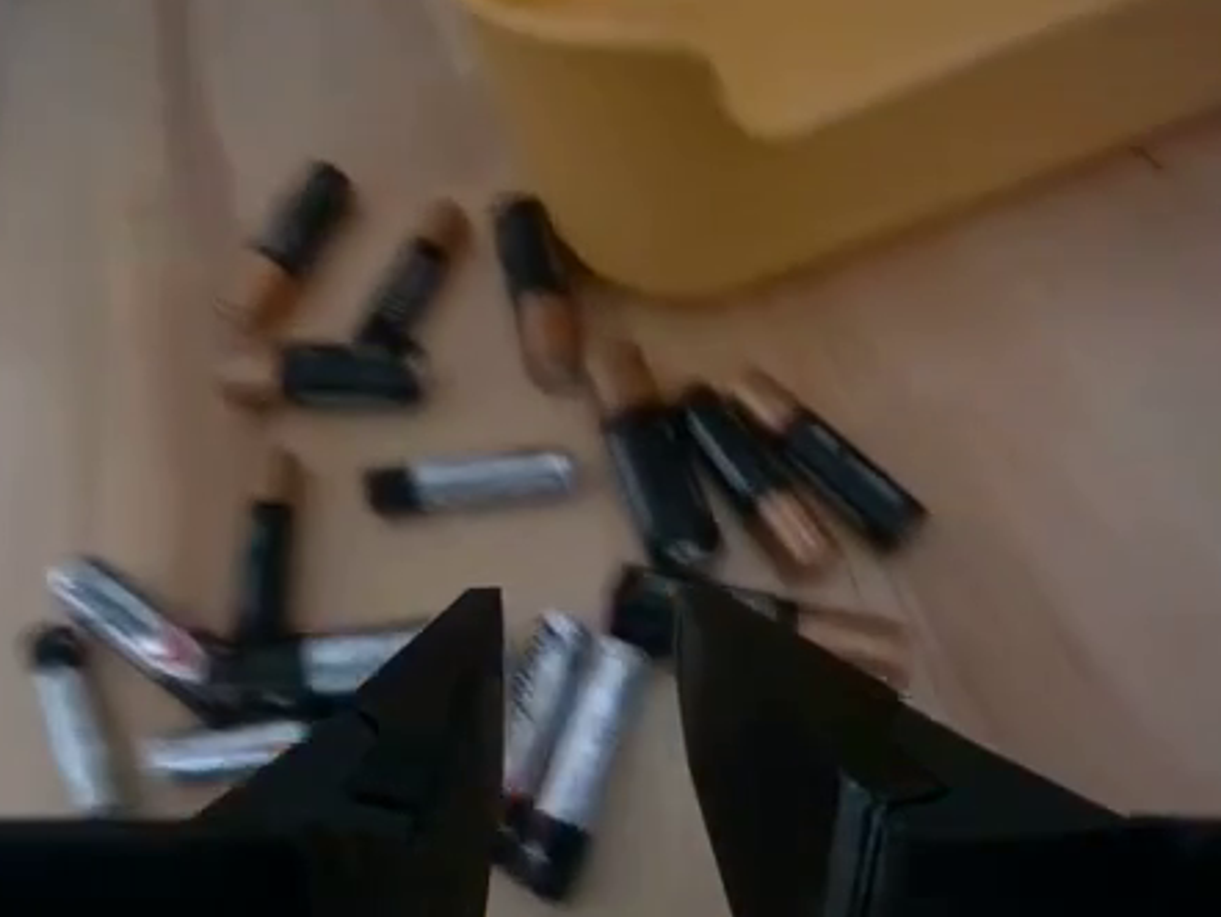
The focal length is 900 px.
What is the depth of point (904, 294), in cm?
18.6
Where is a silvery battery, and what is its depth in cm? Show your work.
Pixel: (573, 794)
Edges: (561, 822), (626, 643)
Apparent size = √((626 − 561)² + (822 − 643)²) = 190 px
Actual size ≈ 3.1 cm
Distance from the camera = focal length × actual size ÷ apparent size = 900 × 3.1 ÷ 190 = 14.7 cm
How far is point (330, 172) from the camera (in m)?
0.232
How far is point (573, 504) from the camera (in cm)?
18.0
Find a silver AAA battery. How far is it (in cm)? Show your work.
Pixel: (523, 476)
Edges: (369, 492), (575, 472)
Apparent size = √((575 − 369)² + (492 − 472)²) = 207 px
Actual size ≈ 4.2 cm
Distance from the camera = focal length × actual size ÷ apparent size = 900 × 4.2 ÷ 207 = 18.3 cm
